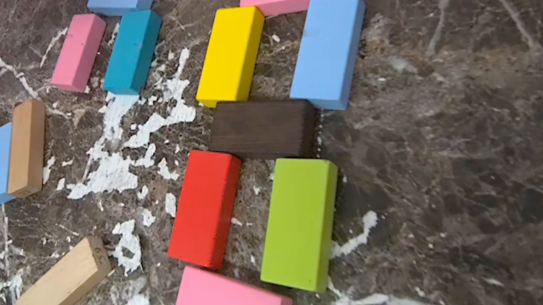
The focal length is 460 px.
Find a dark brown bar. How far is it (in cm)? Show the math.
Pixel: (265, 126)
Edges: (211, 129), (316, 129)
Size in pixels = 316 - 211 = 105 px
Real size ≈ 6.3 cm
Depth = focal length × real size / size in pixels = 460 × 6.3 / 105 = 27.6 cm
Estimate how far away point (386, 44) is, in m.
0.250
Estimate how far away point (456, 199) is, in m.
0.209
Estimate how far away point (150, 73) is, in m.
0.344
